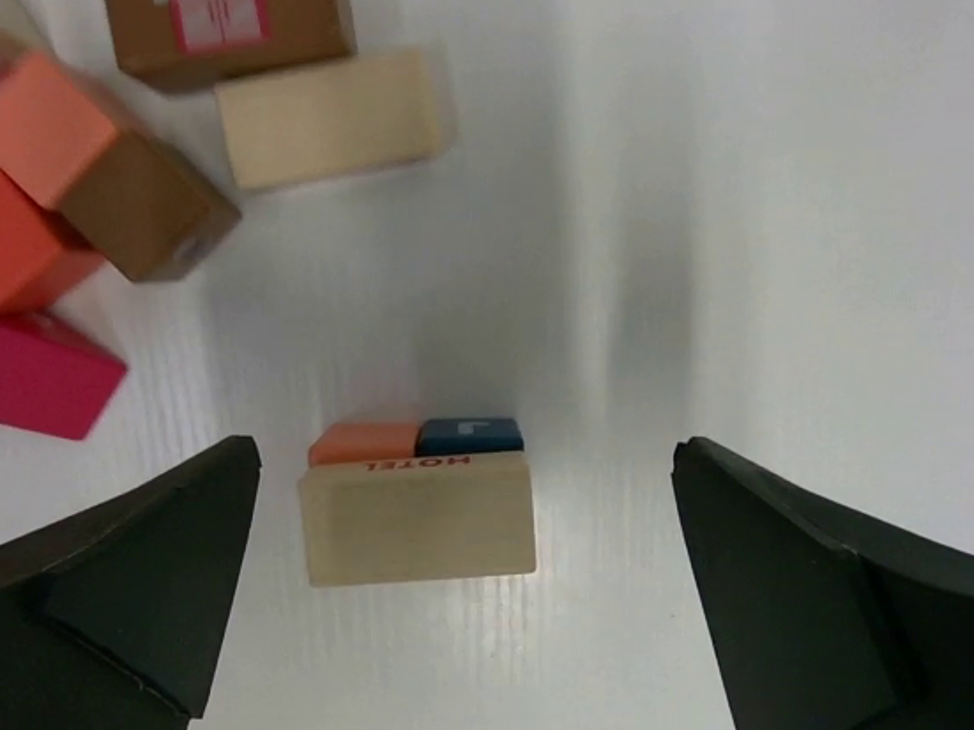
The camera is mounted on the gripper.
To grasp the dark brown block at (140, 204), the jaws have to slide left.
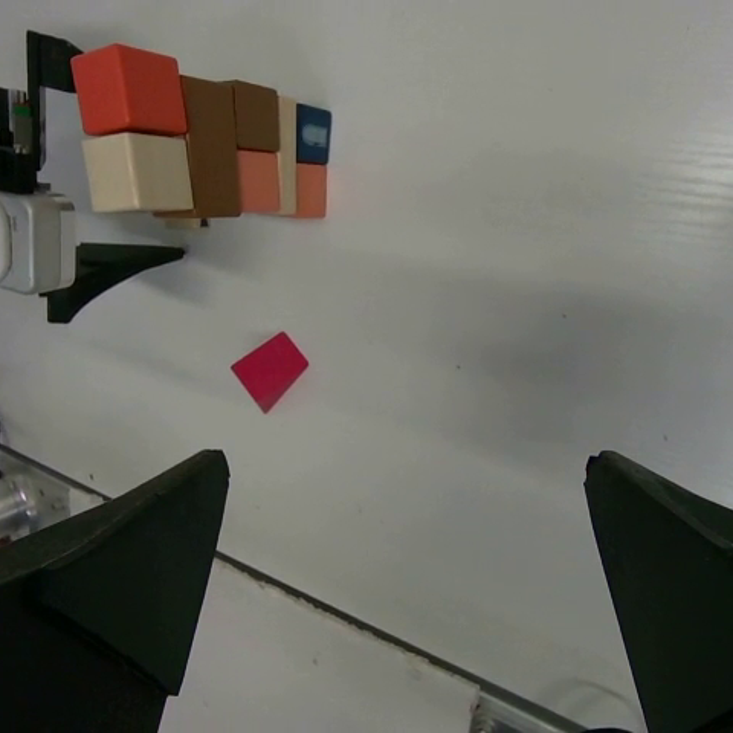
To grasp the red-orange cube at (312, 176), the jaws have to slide left.
